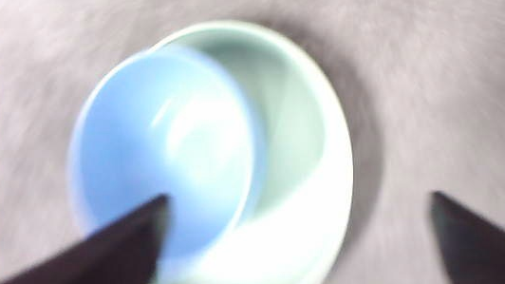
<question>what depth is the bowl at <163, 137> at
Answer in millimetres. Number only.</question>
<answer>299</answer>
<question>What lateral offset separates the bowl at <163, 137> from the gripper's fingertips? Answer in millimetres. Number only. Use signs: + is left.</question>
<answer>+96</answer>
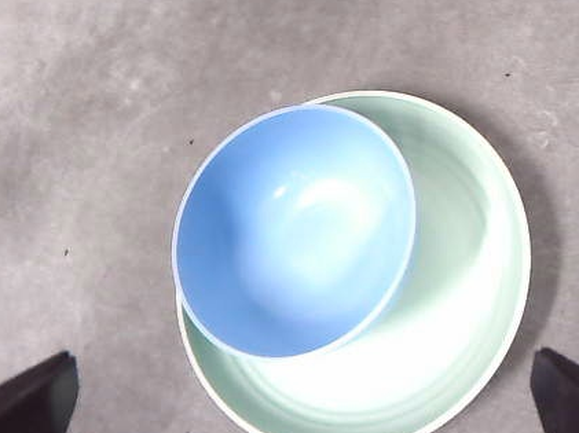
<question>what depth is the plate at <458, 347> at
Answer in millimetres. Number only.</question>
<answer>313</answer>
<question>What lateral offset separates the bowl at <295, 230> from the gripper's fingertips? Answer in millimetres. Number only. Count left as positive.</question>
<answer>+6</answer>
